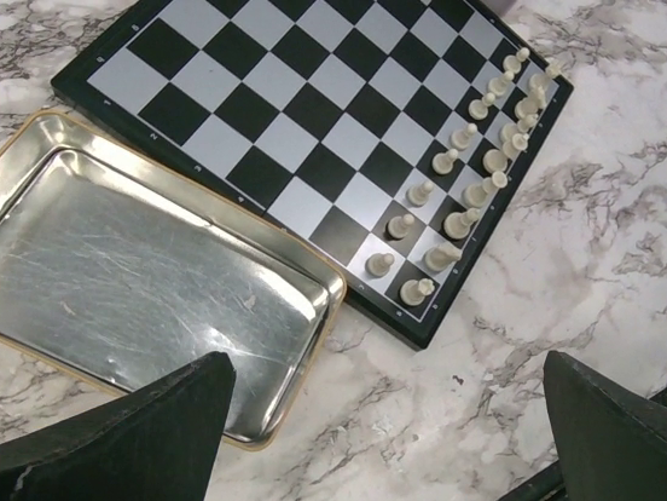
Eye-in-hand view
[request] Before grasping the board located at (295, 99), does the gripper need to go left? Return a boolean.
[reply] True
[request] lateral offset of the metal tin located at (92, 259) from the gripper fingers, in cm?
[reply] Left by 18.1 cm
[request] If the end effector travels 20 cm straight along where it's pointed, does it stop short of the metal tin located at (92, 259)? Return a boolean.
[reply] False
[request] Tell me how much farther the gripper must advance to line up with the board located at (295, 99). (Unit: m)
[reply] 0.254 m
